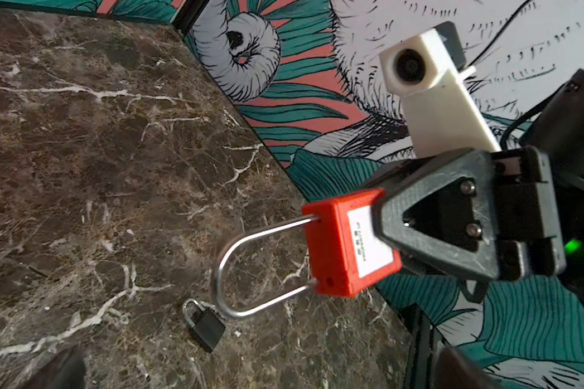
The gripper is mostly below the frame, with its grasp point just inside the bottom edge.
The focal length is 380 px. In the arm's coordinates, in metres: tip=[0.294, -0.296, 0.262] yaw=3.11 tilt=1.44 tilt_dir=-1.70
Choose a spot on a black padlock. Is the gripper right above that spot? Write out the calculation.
Black padlock: pixel (205, 324)
Where the gripper would land: below the picture
Offset right in the picture ≈ 0.118 m
Offset up in the picture ≈ 0.169 m
Picture right, in the arm's axes = (cos(yaw), sin(yaw)) = (cos(3.11), sin(3.11)) = (-1.000, 0.032)
Picture up, in the arm's axes = (-sin(yaw), cos(yaw)) = (-0.032, -1.000)
Move = offset right × picture right + offset up × picture up = 0.118 × (-1.000, 0.032) + 0.169 × (-0.032, -1.000) = (-0.123, -0.165) m
Goal = tip + move = (0.294, -0.296) + (-0.123, -0.165) = (0.171, -0.461) m
Length of the move = √((-0.123)² + (-0.165)²) = 0.206 m
Lined up (within 0.02 m)? 0.206 ≥ 0.02, so no
